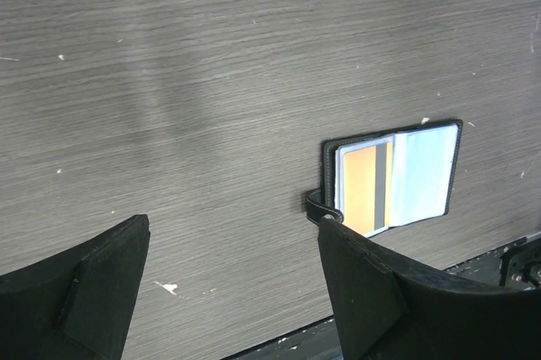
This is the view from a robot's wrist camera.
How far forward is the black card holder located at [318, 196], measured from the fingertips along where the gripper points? About 93 mm.
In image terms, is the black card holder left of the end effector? Nope.
